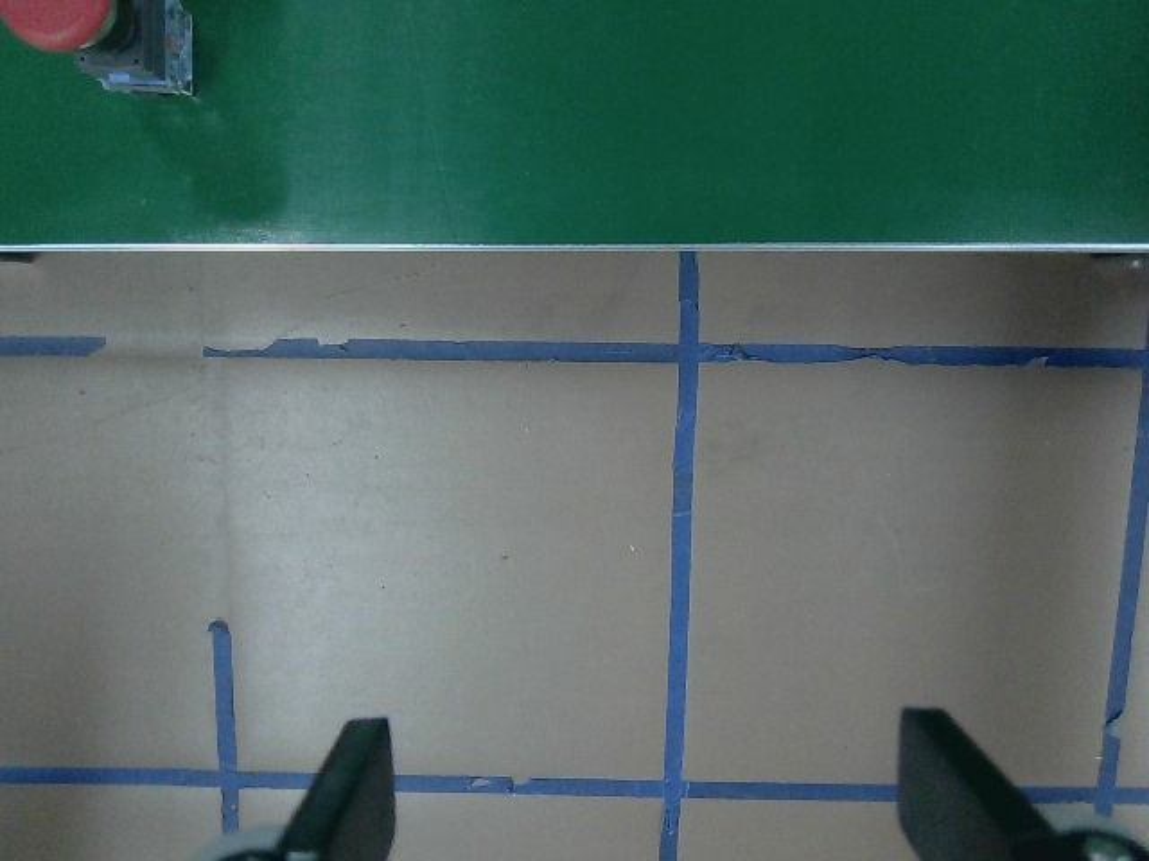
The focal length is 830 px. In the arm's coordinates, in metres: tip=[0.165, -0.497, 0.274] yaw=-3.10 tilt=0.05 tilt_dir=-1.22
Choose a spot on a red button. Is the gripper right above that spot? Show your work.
Red button: pixel (69, 27)
Spot straight below the gripper: (611, 506)
Gap right in the picture ≈ -0.181 m
Gap up in the picture ≈ 0.191 m
Picture right, in the arm's axes = (cos(yaw), sin(yaw)) = (cos(-3.10), sin(-3.10)) = (-0.999, -0.042)
Picture up, in the arm's axes = (-sin(yaw), cos(yaw)) = (0.042, -0.999)
Move = gap right · picture right + gap up · picture up = -0.181 · (-0.999, -0.042) + 0.191 · (0.042, -0.999) = (0.189, -0.183) m
Goal = tip + move = (0.165, -0.497) + (0.189, -0.183) = (0.354, -0.680) m
Length of the move = √(0.189² + (-0.183)²) = 0.263 m
Lined up (within 0.02 m)? 0.263 ≥ 0.02, so no
